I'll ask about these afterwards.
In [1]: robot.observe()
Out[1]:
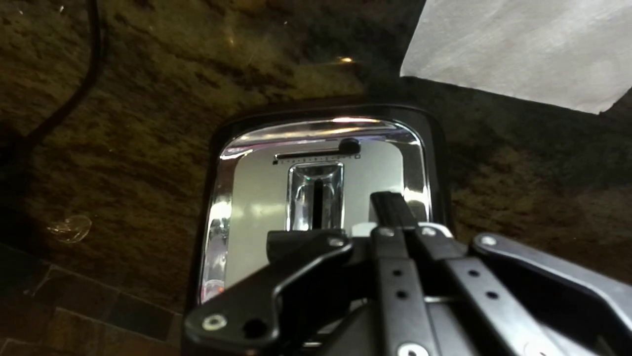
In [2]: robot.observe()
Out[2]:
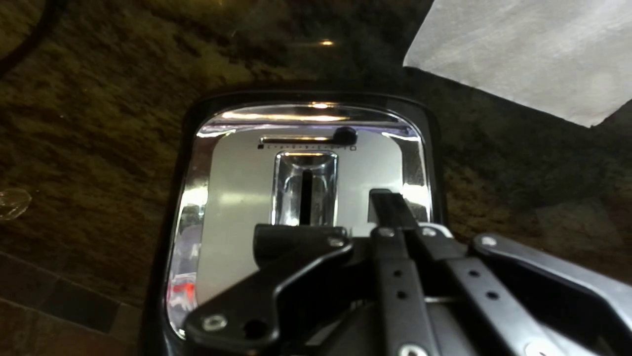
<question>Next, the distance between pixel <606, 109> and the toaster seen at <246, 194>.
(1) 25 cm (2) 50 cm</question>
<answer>1</answer>
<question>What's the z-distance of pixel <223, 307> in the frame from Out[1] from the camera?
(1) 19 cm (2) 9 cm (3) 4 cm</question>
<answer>2</answer>
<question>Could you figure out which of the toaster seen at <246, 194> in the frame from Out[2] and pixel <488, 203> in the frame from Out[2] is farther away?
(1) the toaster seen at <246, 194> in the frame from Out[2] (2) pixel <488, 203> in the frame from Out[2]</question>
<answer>2</answer>
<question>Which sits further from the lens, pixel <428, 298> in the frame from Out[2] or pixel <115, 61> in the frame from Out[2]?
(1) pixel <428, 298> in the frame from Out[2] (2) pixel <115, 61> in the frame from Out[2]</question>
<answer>2</answer>
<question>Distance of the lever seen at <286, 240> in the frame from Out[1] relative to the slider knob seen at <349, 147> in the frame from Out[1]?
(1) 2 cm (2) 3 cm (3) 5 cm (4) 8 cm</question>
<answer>4</answer>
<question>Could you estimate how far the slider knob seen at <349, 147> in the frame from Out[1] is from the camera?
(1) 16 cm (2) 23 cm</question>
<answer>2</answer>
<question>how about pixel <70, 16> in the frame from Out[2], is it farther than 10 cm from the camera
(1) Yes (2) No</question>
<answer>1</answer>
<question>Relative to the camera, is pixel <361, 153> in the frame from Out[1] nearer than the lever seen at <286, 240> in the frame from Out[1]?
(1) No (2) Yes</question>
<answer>1</answer>
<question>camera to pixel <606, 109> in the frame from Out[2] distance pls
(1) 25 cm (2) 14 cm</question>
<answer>1</answer>
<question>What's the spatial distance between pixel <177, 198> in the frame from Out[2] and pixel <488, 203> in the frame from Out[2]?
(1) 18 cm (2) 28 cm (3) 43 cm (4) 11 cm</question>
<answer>2</answer>
